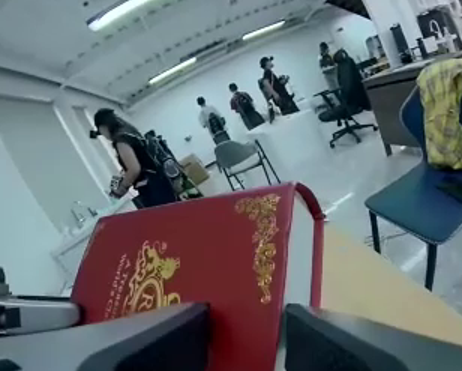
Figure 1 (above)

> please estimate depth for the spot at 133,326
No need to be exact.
It's 0.08 m away.
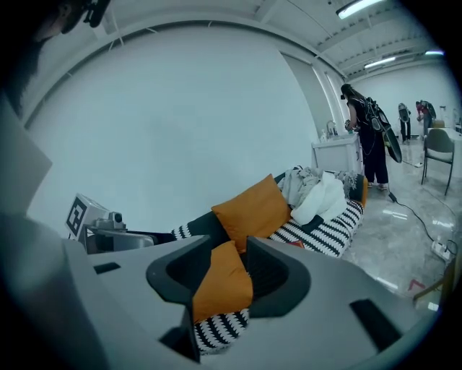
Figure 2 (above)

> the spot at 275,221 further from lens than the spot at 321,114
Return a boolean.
False
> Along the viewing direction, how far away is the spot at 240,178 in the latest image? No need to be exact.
0.89 m, roughly.
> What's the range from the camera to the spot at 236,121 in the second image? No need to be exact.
The spot at 236,121 in the second image sits about 0.85 m away.
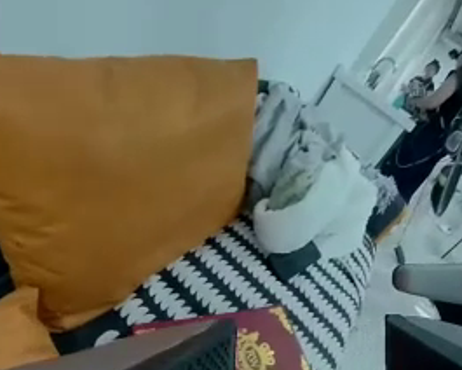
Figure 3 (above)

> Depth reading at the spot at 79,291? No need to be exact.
0.36 m, roughly.
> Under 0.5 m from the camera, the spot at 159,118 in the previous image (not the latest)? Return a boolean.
False
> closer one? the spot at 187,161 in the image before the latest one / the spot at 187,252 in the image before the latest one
The spot at 187,252 in the image before the latest one is closer to the camera.
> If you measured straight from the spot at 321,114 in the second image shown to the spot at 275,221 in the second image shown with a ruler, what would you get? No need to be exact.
Best guess: 1.94 m.
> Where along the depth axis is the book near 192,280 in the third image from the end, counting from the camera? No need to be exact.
Roughly 0.12 m from the viewpoint.
